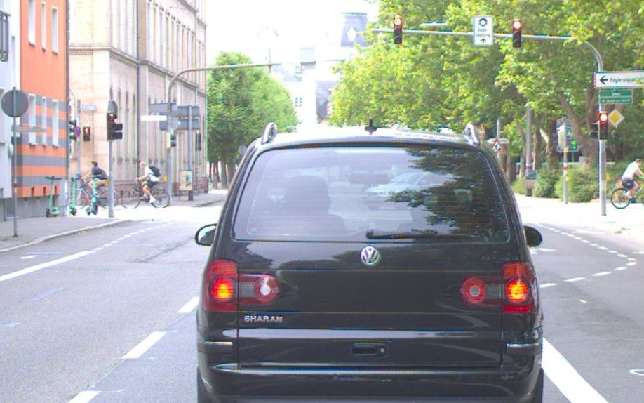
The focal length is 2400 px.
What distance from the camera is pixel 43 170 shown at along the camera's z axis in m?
64.9

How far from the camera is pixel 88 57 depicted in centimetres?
7389

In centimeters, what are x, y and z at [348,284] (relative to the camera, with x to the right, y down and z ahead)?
(13, 39, 1136)

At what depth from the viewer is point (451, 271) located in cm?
1134

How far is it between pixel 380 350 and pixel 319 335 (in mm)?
297

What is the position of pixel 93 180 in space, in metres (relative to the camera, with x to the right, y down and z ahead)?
(-7.06, -0.65, 74.52)

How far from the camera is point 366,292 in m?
11.4

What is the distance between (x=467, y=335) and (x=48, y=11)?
5512 cm

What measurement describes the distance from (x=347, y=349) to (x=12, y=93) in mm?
48865

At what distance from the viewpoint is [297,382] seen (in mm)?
11258

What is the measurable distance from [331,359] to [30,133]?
5133 centimetres

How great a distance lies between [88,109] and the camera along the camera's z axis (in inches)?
2904

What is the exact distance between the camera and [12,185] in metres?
59.1

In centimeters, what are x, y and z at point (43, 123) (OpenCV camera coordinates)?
(-730, -201, 6328)

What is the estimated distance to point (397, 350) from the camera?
11310 mm

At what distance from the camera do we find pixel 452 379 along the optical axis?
11313 mm
